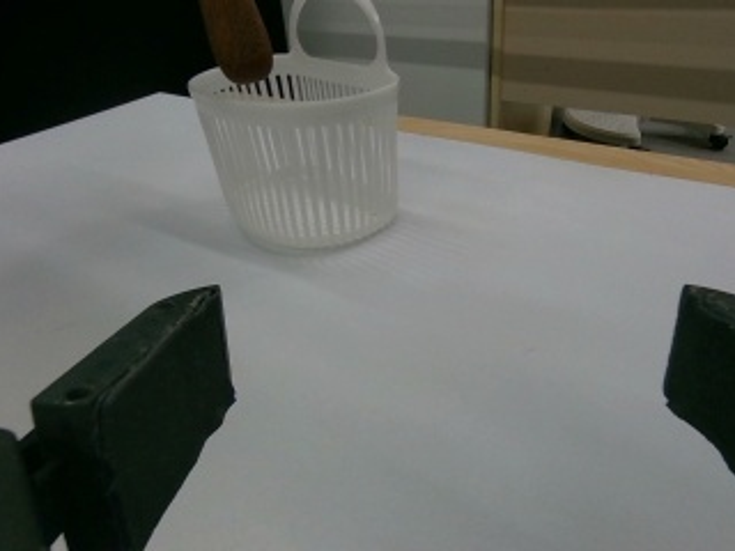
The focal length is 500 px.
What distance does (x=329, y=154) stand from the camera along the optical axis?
0.927ft

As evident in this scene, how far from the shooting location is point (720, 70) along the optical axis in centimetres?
110.9

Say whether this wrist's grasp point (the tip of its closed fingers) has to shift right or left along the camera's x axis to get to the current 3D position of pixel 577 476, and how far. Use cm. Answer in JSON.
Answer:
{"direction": "right", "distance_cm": 6.2}

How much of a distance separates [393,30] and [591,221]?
140.8 cm

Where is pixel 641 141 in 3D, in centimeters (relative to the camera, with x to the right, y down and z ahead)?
(102.3, -50.1, 178.1)

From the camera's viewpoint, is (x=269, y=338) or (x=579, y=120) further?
(x=579, y=120)

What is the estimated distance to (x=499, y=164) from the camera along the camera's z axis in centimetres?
41.5

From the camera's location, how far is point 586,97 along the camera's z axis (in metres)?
1.332

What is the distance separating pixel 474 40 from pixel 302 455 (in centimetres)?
144.2

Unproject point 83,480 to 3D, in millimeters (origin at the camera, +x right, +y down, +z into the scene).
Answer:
(-34, 25, 63)

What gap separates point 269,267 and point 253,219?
34 millimetres

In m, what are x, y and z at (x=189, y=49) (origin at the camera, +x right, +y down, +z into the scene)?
(-0.346, -0.442, 0.997)

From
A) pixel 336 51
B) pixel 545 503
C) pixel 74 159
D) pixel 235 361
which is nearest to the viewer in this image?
pixel 545 503

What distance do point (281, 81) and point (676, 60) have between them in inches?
46.50

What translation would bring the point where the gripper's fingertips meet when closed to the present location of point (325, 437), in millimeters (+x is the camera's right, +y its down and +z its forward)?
(-34, 59, 96)

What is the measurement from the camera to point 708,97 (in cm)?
115.4

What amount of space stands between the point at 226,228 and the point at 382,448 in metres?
0.220

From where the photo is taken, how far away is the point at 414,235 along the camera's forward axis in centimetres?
33.2

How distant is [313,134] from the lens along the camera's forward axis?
273 mm

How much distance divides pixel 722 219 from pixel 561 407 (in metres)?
0.211

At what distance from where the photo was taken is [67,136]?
565 mm

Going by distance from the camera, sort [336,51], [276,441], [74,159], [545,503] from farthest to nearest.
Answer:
[336,51] > [74,159] > [276,441] > [545,503]

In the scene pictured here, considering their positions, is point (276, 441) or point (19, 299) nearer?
point (276, 441)

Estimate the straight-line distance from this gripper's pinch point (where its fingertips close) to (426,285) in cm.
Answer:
17.5

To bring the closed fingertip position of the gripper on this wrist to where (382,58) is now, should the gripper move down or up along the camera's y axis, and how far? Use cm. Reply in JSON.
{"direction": "up", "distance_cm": 14.1}

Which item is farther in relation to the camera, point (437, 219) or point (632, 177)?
point (632, 177)

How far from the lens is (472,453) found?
0.634 ft
